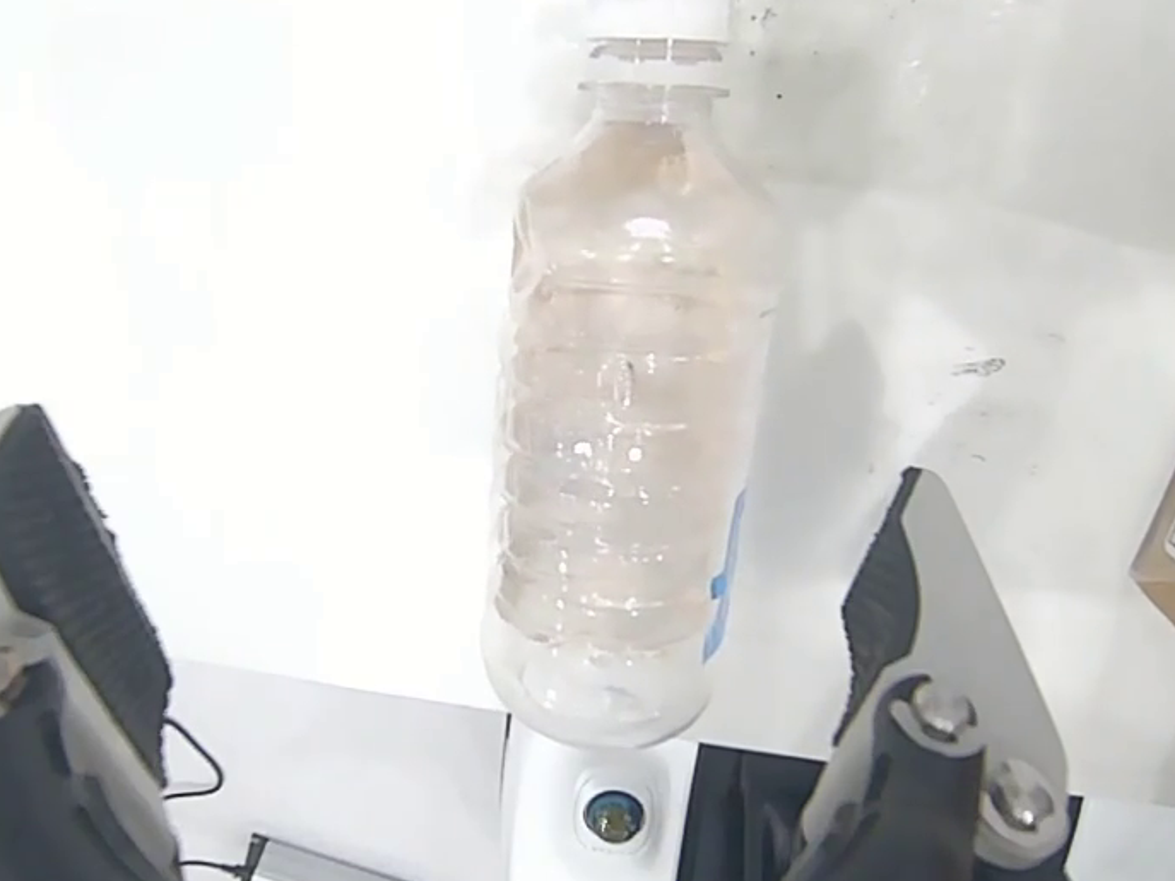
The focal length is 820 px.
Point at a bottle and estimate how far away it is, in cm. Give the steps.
Pixel: (643, 248)
Opposite edges: (507, 348), (761, 371)
Size in pixels = √((761 - 507)² + (371 - 348)²) = 255 px
Physical size ≈ 5.8 cm
Distance = focal length · physical size / size in pixels = 820 · 5.8 / 255 = 18.7 cm
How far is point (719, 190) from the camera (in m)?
0.18
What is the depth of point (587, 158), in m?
0.18
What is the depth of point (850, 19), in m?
0.19
